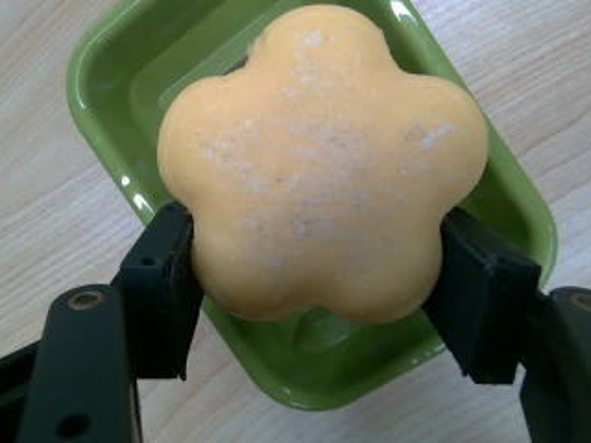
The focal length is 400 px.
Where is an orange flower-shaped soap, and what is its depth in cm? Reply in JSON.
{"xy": [324, 148], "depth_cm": 7.4}
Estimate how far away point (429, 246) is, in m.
0.08
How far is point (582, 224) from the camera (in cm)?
12.9
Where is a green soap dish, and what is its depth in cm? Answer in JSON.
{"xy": [318, 359], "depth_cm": 13.4}
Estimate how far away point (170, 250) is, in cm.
7.6
